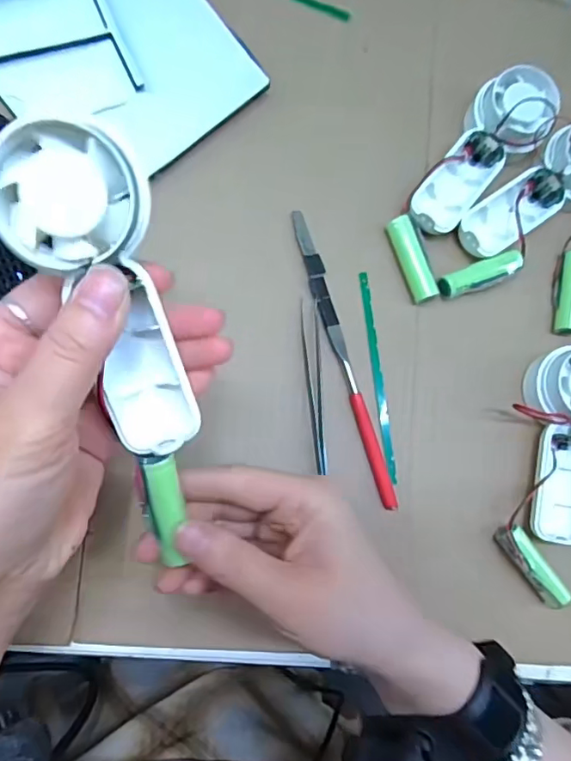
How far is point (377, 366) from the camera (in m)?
0.31
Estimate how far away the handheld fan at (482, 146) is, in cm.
31.5
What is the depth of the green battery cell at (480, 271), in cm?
31.7
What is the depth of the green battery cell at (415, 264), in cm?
31.3
